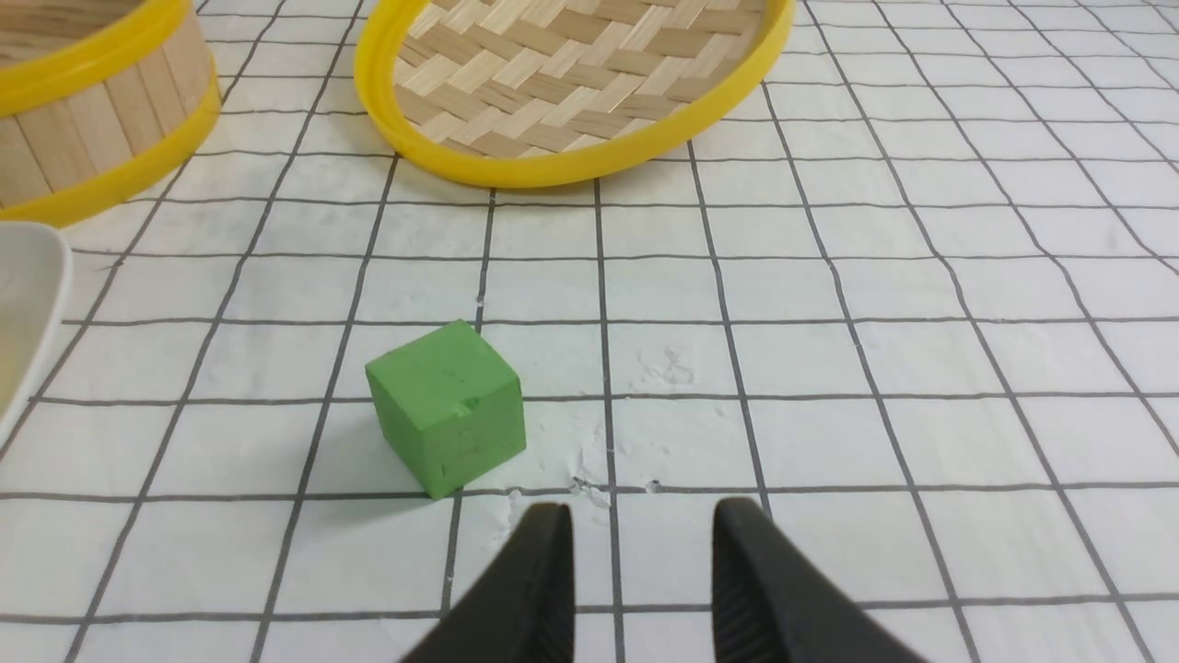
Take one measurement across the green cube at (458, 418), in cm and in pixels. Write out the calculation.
Actual size ≈ 4.7 cm
Edge pixels: (412, 341), (489, 470)
Size in the image = sqrt((489 - 412)^2 + (470 - 341)^2) = 150 px
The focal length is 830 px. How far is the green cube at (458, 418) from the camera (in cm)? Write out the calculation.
Distance = focal length * actual size / size in the image = 830 * 4.7 / 150 = 26.0 cm
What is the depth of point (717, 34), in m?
0.42
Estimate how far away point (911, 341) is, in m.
0.32
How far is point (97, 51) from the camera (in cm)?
33.9
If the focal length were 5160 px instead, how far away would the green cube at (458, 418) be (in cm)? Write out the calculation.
Distance = focal length * actual size / size in the image = 5160 * 4.7 / 150 = 161.7 cm
